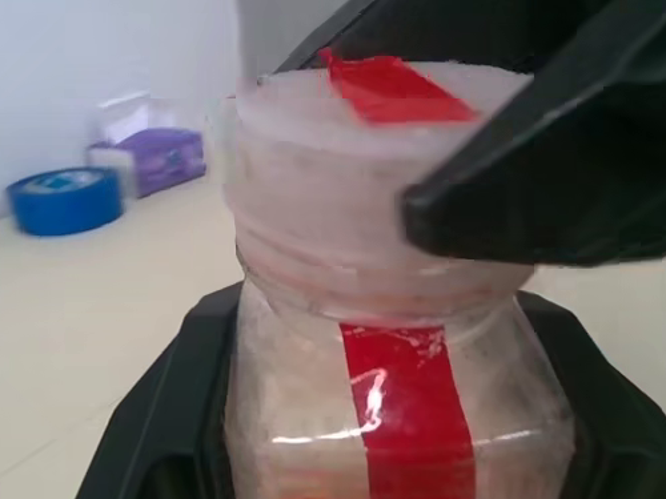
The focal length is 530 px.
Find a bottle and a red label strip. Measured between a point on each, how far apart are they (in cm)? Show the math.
Bottle: pixel (398, 419), depth ≈ 5.7 cm
Red label strip: pixel (417, 439), depth ≈ 5.6 cm
Offset across the image ≈ 0.3 cm
Depth offset = 5.7 - 5.6 = 0.1 cm
Distance = sqrt(offset across the image^2 + depth offset^2) = sqrt(0.3^2 + 0.1^2) = 0.3 cm
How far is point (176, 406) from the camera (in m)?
0.062
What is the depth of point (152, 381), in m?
0.067
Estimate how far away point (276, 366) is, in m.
0.064
